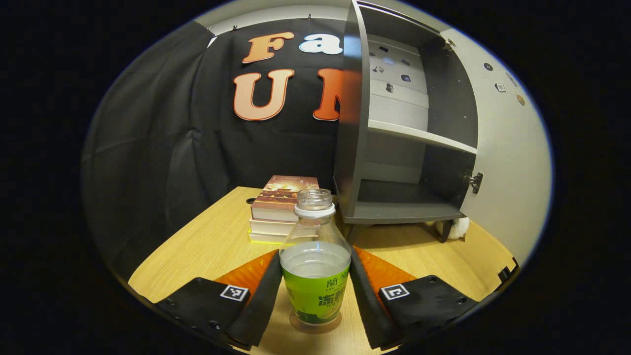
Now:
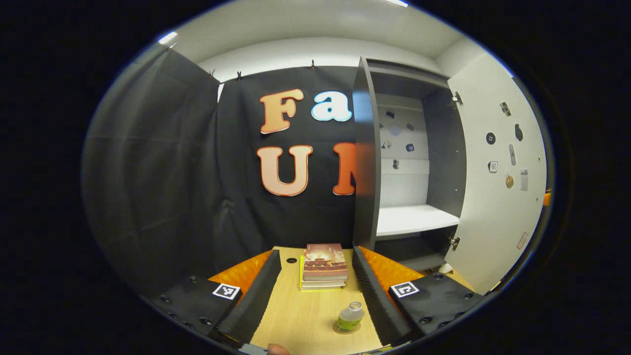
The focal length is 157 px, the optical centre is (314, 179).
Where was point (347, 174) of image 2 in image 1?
[332, 98]
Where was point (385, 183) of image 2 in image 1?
[375, 104]
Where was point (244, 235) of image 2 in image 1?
[206, 175]
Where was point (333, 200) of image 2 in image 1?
[312, 128]
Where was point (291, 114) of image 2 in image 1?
[277, 48]
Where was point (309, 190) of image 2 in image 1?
[284, 113]
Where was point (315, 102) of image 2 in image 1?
[305, 40]
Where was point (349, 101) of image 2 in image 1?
[340, 41]
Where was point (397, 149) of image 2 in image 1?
[390, 75]
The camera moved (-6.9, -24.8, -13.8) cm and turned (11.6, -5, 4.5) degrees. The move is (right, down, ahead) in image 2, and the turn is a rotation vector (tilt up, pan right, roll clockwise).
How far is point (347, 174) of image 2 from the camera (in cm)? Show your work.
Same point in image 1: (332, 98)
Lens distortion: too large to triangulate
Depth by eye ≈ 84.4 cm
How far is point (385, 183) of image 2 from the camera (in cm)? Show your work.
Same point in image 1: (375, 104)
Lens distortion: too large to triangulate
Depth by eye ≈ 66.3 cm
